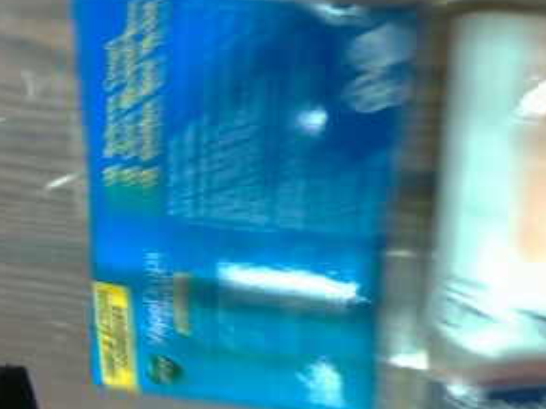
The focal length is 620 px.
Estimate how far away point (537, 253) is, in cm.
13.6
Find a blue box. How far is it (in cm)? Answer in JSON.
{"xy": [246, 84], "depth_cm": 14.8}
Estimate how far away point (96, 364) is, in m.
0.172
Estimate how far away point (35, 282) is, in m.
0.211
